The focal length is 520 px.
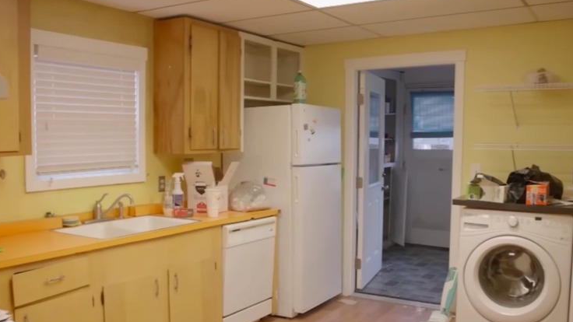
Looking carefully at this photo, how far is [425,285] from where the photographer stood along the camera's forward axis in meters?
4.92

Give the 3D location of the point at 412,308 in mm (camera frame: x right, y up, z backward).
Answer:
(1024, -1202, -4295)

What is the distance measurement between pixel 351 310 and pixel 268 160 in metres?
1.40

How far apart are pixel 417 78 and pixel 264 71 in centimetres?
259

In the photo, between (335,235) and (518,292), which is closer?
(518,292)

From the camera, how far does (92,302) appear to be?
264cm

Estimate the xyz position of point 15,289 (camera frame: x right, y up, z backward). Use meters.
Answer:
(-1.19, -0.56, -2.29)

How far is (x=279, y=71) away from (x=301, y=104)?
91cm

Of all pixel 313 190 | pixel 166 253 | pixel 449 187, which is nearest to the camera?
pixel 166 253

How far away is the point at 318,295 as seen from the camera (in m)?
4.21

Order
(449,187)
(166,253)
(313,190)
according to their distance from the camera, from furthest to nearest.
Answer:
(449,187) > (313,190) > (166,253)

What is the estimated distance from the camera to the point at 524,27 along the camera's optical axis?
386 centimetres

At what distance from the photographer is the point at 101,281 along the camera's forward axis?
268 cm

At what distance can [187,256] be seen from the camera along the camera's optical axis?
10.5ft

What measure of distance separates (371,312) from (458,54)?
84.3 inches

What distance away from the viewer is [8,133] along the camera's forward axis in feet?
8.39

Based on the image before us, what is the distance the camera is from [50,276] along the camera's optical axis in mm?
2421

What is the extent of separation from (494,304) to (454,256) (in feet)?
2.32

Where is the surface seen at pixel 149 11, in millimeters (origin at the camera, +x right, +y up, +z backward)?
(-891, 972, -3390)

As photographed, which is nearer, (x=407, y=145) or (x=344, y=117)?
(x=344, y=117)

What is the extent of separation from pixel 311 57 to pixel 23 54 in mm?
2673

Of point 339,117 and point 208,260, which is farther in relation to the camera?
point 339,117

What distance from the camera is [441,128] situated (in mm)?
6345
